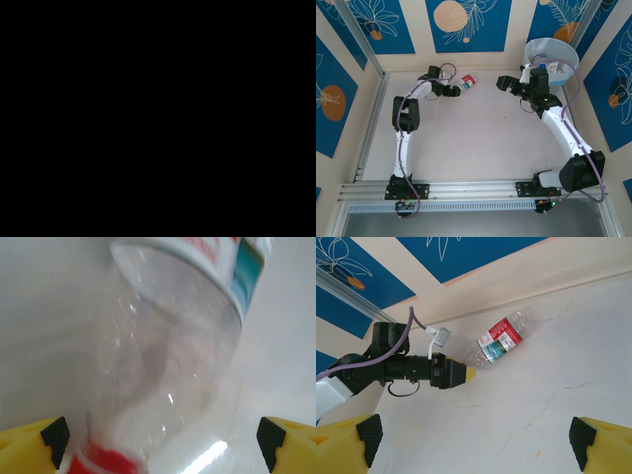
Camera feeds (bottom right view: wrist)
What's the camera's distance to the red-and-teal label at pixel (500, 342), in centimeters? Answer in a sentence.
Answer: Relative to the camera, the red-and-teal label at pixel (500, 342) sits at a depth of 43.8 cm.
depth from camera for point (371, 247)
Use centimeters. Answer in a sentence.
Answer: Point (371, 247) is at a depth of 51.2 cm.
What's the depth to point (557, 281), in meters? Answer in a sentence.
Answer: Point (557, 281) appears at a camera distance of 0.463 m.
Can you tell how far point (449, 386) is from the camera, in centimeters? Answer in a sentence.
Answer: From where the picture was taken, point (449, 386) is about 40.6 cm away.
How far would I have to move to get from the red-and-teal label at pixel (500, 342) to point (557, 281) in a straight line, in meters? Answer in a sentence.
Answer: As the crow flies, the red-and-teal label at pixel (500, 342) to point (557, 281) is 0.206 m.
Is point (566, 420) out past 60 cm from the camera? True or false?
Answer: False.
